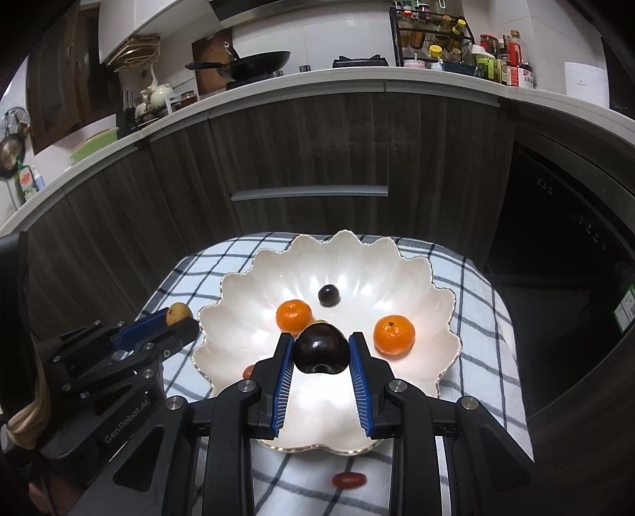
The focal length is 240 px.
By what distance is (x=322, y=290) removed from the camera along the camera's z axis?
1.040 ft

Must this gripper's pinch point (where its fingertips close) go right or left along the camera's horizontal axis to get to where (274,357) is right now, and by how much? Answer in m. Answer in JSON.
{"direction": "left", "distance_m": 0.021}

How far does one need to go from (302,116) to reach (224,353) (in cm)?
67.2

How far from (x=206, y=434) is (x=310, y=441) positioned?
13.3 cm

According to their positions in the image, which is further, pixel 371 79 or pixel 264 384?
pixel 371 79

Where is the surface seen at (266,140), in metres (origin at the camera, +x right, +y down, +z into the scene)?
(-0.176, -0.428, 0.694)

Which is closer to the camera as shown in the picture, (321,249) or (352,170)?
(321,249)

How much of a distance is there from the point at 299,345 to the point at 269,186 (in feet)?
2.627

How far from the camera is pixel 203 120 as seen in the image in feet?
2.170

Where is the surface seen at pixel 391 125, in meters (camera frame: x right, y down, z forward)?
(0.202, -0.424, 0.591)

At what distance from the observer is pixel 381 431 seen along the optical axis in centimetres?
6.4

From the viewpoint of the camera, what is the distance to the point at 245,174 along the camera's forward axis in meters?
0.793

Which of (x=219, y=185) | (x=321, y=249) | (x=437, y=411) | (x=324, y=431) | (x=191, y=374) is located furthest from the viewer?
(x=219, y=185)

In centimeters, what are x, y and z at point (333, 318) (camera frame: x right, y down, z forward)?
(1.5, 5.8, 30.8)

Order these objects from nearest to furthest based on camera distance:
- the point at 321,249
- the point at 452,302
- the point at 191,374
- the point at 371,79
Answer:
the point at 452,302, the point at 191,374, the point at 321,249, the point at 371,79

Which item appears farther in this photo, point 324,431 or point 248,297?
point 248,297

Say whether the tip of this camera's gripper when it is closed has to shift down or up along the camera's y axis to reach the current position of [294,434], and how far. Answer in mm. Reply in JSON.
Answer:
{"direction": "down", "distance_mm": 104}

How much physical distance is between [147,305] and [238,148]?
1.997 ft

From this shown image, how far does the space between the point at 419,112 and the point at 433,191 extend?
0.855 ft

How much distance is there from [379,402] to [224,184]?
0.935m

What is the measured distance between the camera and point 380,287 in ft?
1.041

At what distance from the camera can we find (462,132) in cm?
54.3

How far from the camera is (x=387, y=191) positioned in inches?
29.07

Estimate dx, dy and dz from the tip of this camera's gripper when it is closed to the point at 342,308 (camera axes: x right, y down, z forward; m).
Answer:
(0.027, 0.010, 0.191)

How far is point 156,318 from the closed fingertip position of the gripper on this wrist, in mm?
126

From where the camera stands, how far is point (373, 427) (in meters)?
0.064

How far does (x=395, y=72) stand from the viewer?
461 mm
